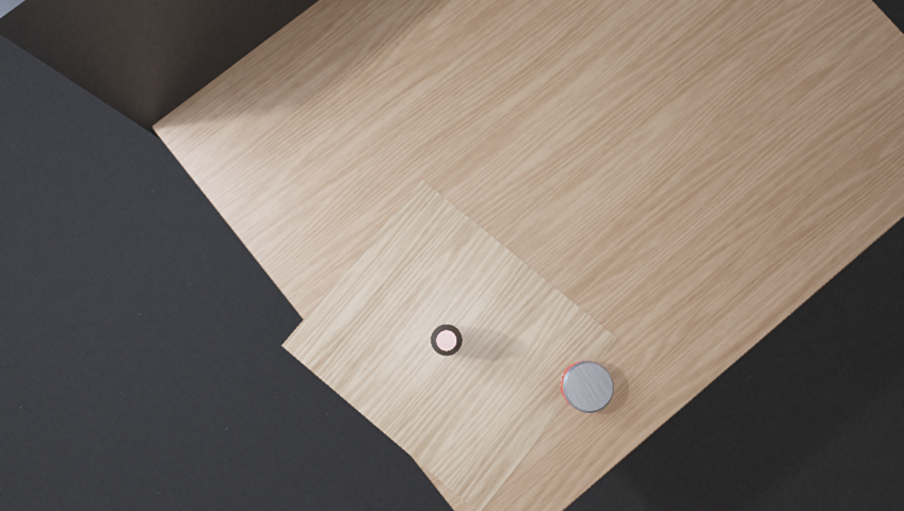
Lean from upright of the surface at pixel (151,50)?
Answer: 0 deg.
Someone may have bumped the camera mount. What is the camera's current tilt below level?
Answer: 84 deg.
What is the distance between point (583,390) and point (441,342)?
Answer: 26 cm.
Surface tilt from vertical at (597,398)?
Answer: 90 deg.
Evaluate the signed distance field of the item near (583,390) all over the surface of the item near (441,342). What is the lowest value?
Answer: 18 cm.
